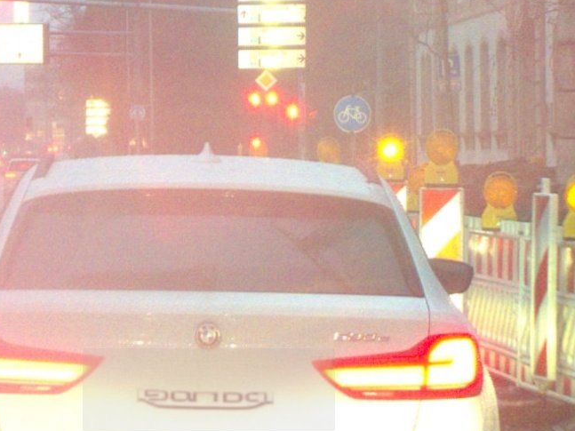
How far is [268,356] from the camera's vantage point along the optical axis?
8263 mm

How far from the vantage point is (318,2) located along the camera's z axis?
76651 millimetres

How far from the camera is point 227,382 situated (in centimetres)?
828

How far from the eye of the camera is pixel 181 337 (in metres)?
8.27

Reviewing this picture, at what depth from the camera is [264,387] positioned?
327 inches

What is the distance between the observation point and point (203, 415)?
8235mm

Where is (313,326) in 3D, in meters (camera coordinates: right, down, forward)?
(0.07, 0.30, 8.31)

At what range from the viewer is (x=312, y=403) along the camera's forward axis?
8317mm

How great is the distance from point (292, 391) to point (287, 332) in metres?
0.16

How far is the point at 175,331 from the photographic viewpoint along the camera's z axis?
828 cm

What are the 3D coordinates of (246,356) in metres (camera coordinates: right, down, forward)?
(-0.11, 0.38, 8.25)

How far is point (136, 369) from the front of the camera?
827cm

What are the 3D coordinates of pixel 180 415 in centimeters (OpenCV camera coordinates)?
(-29, 54, 825)

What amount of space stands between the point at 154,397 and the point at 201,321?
247 mm
